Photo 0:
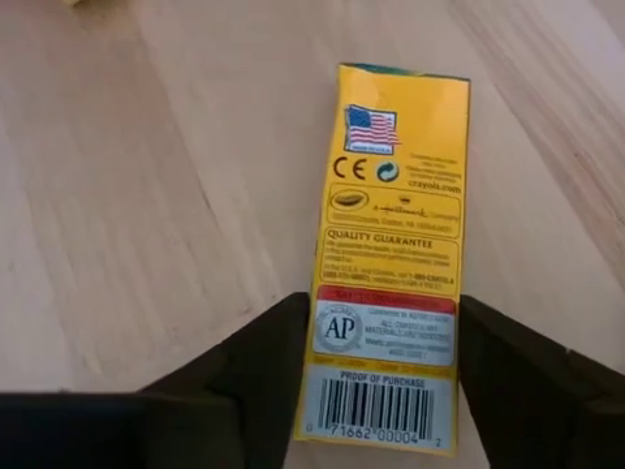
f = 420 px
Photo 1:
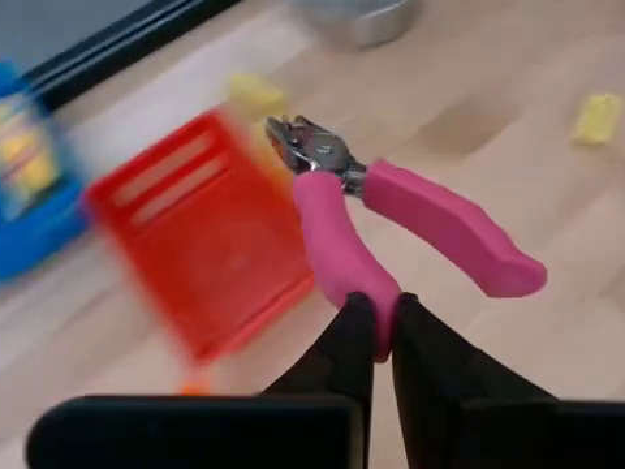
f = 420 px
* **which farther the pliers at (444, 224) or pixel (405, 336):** pliers at (444, 224)
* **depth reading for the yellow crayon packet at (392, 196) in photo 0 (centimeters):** 11
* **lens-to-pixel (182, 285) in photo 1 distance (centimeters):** 32
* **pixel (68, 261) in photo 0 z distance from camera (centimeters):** 12
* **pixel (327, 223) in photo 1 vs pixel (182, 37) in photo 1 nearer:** pixel (327, 223) in photo 1
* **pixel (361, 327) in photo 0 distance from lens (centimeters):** 10
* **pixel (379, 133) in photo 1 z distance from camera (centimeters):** 36
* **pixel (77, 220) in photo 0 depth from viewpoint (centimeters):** 12
